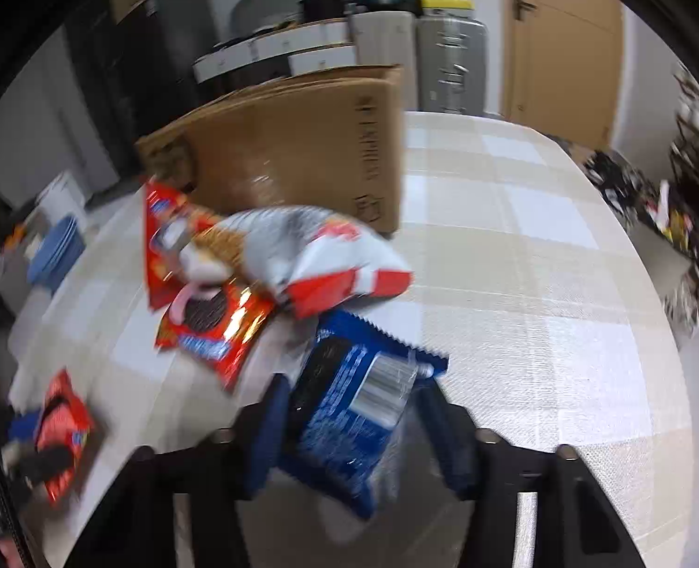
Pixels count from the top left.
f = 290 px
Query: Depth estimate for the blue cookie pack at 355,408, please. Answer in cm. Just the number.
Result: 10.8
Query: Find the depth of the surface at 339,485. Answer in cm. Just the number.
Result: 9.3
Query: how far the blue cookie pack at 355,408 from the surface at 570,249
Answer in cm. Just the number.
Result: 22.5
Query: Which would the camera see as farther away: the surface at 570,249 or the surface at 382,414?
Result: surface at 570,249
